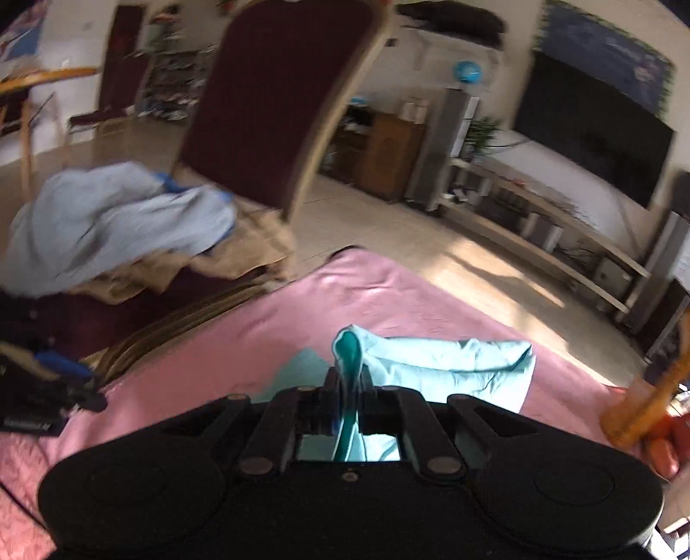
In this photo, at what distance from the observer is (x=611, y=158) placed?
1.540 metres

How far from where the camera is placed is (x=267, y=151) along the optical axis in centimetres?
47.1

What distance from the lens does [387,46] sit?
2.104 metres

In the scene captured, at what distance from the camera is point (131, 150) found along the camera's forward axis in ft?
7.001

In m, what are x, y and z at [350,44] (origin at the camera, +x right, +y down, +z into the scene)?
(-0.002, -0.385, 0.378)

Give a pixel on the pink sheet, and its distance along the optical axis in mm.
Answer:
[301,310], 445 mm

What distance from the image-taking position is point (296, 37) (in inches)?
16.17

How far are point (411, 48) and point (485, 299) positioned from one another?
2126 millimetres

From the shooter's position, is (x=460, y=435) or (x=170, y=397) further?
(x=170, y=397)

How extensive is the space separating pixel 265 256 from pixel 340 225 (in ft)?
4.498

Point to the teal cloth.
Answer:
[453, 366]

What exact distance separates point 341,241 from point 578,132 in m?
1.870

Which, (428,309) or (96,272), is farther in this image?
(428,309)

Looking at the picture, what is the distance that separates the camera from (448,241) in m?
2.016

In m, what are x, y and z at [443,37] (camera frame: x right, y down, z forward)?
(0.664, -1.872, 1.677)

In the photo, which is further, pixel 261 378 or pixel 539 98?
pixel 539 98

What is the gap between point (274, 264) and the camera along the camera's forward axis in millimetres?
441

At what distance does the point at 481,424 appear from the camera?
69mm

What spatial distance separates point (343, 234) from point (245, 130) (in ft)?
3.840
